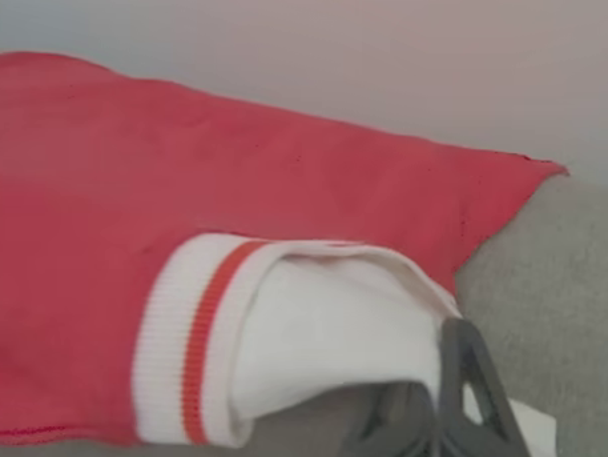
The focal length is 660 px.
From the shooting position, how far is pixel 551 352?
0.747 ft

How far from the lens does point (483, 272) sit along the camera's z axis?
25.9 centimetres

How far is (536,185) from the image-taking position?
0.975ft

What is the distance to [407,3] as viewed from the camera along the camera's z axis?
436 millimetres

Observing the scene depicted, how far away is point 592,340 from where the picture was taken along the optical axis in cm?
22.9

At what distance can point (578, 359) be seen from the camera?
0.734ft

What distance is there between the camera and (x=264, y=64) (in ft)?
1.73

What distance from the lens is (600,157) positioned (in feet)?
1.47

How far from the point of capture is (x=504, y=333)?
0.772 feet
